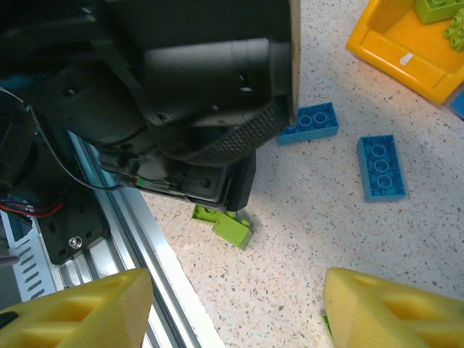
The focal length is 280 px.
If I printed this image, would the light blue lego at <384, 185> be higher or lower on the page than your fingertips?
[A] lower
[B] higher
[B] higher
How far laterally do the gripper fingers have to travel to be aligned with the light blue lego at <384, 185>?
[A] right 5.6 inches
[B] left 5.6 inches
[A] right 5.6 inches
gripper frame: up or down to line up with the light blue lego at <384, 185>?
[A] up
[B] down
[B] down
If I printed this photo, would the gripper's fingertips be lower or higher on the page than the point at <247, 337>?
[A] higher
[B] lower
[A] higher
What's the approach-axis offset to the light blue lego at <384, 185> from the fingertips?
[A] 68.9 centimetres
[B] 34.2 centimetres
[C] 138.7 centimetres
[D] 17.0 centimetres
[D] 17.0 centimetres
